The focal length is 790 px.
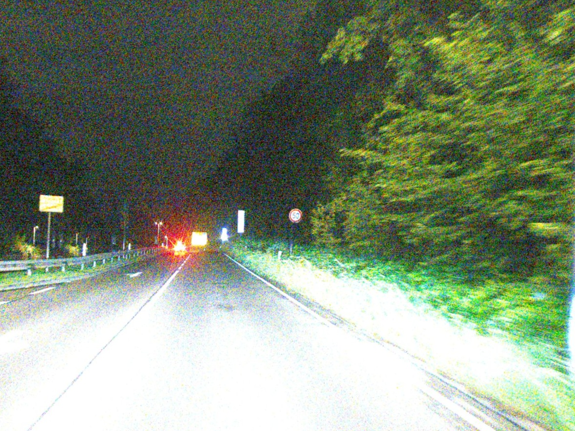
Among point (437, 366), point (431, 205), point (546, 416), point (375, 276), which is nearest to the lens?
point (546, 416)

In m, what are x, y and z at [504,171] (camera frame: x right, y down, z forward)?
(3.21, -0.62, 12.02)

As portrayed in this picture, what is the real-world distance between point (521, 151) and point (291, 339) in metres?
4.44

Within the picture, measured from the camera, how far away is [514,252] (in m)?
12.2

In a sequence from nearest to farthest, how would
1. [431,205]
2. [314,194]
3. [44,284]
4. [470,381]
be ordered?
[470,381] → [431,205] → [44,284] → [314,194]

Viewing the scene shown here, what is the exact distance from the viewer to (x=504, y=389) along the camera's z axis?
7684 mm

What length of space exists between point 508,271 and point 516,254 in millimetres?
1238

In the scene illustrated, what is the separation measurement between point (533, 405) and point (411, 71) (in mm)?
13027

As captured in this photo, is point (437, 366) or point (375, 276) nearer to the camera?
point (437, 366)

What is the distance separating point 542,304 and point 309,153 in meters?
31.3

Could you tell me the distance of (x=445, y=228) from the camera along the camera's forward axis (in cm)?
1286

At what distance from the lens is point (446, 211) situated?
13.0 meters

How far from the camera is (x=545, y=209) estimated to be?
1129 centimetres

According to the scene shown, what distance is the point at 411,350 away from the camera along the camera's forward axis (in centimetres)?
1077

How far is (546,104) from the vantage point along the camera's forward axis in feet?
39.1

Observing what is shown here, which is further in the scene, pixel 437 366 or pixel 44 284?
pixel 44 284

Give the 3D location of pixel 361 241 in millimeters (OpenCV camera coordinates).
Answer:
(1817, 614, 19493)

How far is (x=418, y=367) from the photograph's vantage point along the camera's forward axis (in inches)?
384

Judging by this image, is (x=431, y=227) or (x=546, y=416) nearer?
(x=546, y=416)

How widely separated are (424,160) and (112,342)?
24.6 feet

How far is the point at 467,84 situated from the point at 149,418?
1034cm

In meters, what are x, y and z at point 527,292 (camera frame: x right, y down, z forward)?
(3.09, 0.95, 10.43)

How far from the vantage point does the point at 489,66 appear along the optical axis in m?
13.8
